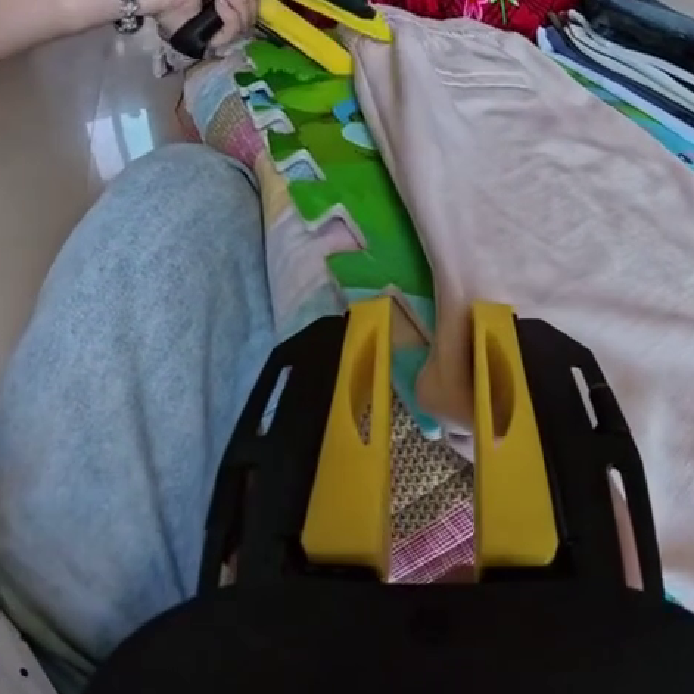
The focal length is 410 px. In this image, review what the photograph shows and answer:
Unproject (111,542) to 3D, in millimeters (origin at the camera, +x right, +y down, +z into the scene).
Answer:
(-219, 176, 330)

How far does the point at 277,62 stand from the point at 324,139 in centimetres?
22.6

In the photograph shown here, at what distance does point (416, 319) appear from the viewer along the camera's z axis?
10.06 inches

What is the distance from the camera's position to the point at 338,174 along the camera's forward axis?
1.139ft

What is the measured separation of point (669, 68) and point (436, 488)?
2.692 ft

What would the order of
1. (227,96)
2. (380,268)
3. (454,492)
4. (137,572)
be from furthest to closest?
1. (227,96)
2. (137,572)
3. (380,268)
4. (454,492)

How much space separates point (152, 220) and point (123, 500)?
24.2cm

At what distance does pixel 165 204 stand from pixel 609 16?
0.83 meters

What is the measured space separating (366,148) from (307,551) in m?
0.38

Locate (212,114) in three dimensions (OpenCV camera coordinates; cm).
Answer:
(-18.8, -29.6, 48.6)

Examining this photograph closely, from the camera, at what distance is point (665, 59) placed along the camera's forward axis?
0.48m

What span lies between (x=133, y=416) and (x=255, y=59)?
487mm

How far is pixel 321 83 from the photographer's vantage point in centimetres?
45.3

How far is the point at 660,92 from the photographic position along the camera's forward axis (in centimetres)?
51.3

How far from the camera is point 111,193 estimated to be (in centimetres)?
34.1

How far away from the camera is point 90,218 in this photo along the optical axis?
331 millimetres

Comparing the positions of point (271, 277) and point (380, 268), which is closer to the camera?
point (380, 268)

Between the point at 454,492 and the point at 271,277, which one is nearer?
the point at 454,492

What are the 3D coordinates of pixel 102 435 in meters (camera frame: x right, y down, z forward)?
(-0.204, 0.074, 0.316)

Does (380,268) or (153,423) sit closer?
(380,268)

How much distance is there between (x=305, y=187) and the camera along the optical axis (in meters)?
0.34

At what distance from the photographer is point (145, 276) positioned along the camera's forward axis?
1.084 feet

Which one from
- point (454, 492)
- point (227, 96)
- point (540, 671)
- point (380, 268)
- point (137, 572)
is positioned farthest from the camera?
point (227, 96)
